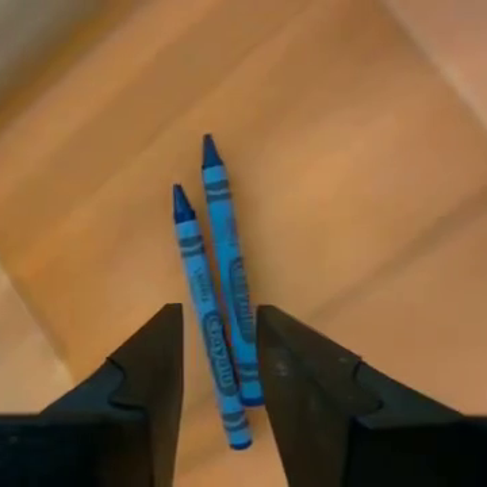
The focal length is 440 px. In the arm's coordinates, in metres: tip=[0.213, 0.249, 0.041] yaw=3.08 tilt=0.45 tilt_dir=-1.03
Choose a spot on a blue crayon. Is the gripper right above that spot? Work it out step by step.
Blue crayon: at (191, 241)
Spot straight below the gripper: (241, 307)
Gap right in the picture ≈ -0.016 m
Gap up in the picture ≈ 0.022 m
Picture right, in the arm's axes = (cos(yaw), sin(yaw)) = (cos(3.08), sin(3.08)) = (-0.998, 0.062)
Picture up, in the arm's axes = (-sin(yaw), cos(yaw)) = (-0.062, -0.998)
Move = gap right * picture right + gap up * picture up = -0.016 * (-0.998, 0.062) + 0.022 * (-0.062, -0.998) = (0.015, -0.023) m
Goal = tip + move = (0.213, 0.249) + (0.015, -0.023) = (0.228, 0.226) m
Length of the move = sqrt(0.015^2 + (-0.023)^2) = 0.027 m
Lined up (within 0.02 m)? 0.027 >= 0.02, so no
